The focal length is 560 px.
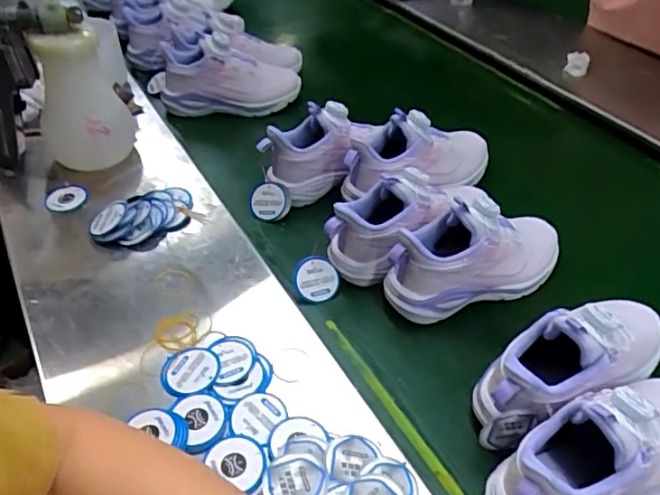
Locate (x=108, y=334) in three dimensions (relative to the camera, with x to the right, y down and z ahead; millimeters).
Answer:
(-212, 83, 533)

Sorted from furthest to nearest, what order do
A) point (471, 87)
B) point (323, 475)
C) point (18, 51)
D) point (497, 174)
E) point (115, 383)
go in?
1. point (497, 174)
2. point (471, 87)
3. point (18, 51)
4. point (115, 383)
5. point (323, 475)

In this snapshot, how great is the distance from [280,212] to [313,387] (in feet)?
0.811

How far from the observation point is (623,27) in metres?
0.887

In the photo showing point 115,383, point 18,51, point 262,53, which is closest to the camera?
point 115,383

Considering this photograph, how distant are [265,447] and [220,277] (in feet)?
0.663

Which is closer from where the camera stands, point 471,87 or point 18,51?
point 18,51

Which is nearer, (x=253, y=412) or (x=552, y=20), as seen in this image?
(x=253, y=412)

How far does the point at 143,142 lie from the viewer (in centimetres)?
71.9

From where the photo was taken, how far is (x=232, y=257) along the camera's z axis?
597 millimetres

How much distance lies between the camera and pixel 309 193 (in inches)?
26.63

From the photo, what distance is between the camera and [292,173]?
2.176 feet

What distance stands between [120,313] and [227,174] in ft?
0.827

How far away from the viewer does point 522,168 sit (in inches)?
43.23

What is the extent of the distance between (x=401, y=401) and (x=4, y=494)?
331 millimetres

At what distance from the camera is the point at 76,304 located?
0.545 m

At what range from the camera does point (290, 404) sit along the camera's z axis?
0.473 m

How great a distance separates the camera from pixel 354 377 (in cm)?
52.4

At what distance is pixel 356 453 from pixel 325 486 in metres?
0.037

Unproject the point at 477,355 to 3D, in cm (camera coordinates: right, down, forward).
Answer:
(13.7, 10.1, 51.9)

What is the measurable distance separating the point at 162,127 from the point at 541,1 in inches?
28.36

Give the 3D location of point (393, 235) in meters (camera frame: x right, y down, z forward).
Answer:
(0.063, -0.012, 0.558)
